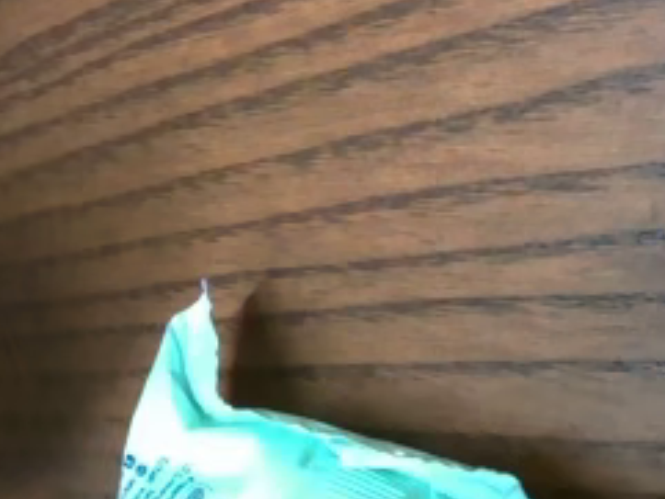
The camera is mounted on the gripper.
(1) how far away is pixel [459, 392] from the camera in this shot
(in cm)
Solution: The camera is 11.1 cm from pixel [459, 392].
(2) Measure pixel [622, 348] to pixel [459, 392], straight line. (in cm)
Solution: Approximately 2.1 cm.
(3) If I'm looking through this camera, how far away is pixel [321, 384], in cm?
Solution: It's about 12.3 cm away.
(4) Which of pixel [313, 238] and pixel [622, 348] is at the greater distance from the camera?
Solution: pixel [313, 238]
